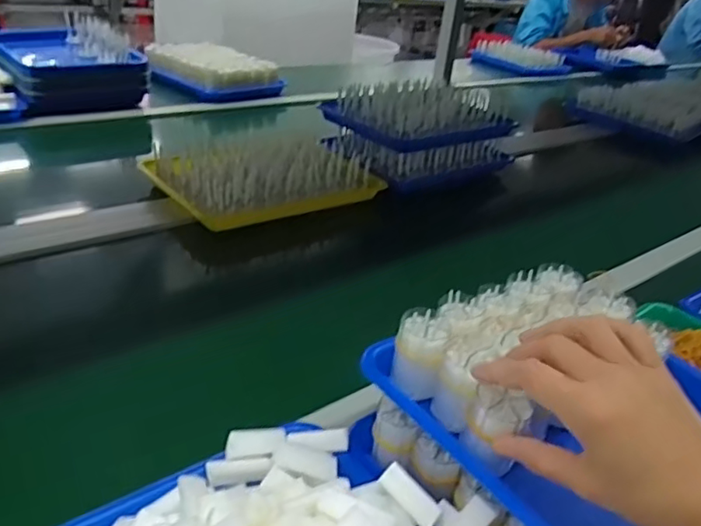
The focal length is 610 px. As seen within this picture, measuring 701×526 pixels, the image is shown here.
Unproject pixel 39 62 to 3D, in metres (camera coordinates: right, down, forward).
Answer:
(-0.613, -0.394, 1.194)

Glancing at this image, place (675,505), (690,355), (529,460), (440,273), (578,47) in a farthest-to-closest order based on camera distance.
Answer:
1. (578,47)
2. (440,273)
3. (690,355)
4. (529,460)
5. (675,505)

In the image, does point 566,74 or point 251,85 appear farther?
point 566,74

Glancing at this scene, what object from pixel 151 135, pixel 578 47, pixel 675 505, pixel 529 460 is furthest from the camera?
pixel 578 47

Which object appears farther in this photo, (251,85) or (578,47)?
(578,47)

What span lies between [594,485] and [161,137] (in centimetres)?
121.6

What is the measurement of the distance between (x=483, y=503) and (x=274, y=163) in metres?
0.609

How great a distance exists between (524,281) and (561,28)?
2.227 metres

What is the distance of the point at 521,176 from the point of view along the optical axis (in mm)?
2078

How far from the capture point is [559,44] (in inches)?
95.08

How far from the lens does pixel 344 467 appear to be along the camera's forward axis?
0.452 metres

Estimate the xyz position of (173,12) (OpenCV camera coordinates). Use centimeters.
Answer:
(-69.3, -98.2, 237.7)

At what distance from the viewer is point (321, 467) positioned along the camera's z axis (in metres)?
0.451

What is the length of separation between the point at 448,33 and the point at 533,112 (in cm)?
94.2

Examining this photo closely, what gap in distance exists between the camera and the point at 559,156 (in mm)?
1892

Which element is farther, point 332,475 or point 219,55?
point 219,55

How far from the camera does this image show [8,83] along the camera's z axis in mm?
1115

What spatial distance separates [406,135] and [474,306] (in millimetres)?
544

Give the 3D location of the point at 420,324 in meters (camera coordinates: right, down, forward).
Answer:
(0.052, 0.046, 0.451)

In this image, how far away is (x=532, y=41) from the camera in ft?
7.735

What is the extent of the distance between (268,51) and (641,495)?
7.964 ft

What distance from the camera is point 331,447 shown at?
1.531 ft

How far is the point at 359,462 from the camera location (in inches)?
18.13
